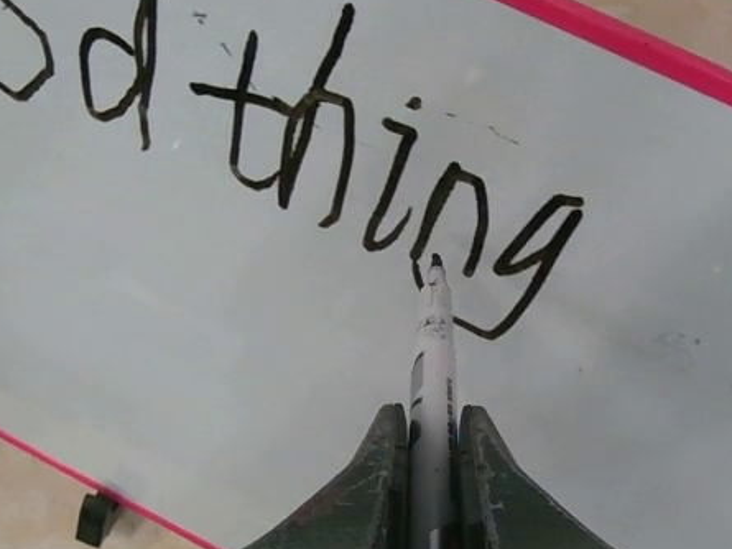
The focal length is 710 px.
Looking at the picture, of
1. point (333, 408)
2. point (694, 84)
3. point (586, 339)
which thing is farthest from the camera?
point (333, 408)

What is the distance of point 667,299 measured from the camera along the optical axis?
0.179 metres

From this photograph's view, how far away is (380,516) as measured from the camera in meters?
0.086

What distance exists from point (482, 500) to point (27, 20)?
0.665 ft

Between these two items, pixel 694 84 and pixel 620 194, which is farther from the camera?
pixel 620 194

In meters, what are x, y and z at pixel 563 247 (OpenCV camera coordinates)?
(0.053, -0.007, 0.185)

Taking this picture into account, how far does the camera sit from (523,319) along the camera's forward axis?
0.666ft

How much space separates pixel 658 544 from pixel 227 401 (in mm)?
169

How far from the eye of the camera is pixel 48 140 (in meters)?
0.248

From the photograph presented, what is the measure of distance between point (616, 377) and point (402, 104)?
0.320 feet

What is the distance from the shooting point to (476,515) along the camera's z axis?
87mm

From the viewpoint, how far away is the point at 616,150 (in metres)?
0.166

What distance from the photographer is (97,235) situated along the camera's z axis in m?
0.263

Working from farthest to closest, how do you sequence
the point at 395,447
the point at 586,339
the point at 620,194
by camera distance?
1. the point at 586,339
2. the point at 620,194
3. the point at 395,447

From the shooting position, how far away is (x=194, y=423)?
303 millimetres

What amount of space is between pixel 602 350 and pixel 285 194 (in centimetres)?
10.3

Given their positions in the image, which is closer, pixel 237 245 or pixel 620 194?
pixel 620 194

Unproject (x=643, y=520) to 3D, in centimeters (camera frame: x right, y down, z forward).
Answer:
(9.3, 8.3, 22.4)

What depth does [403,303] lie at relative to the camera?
21.9cm

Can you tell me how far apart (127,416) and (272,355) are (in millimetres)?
100

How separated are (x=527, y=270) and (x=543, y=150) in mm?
35

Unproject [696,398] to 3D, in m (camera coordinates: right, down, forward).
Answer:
(0.094, 0.035, 0.190)

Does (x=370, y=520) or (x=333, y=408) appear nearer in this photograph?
(x=370, y=520)
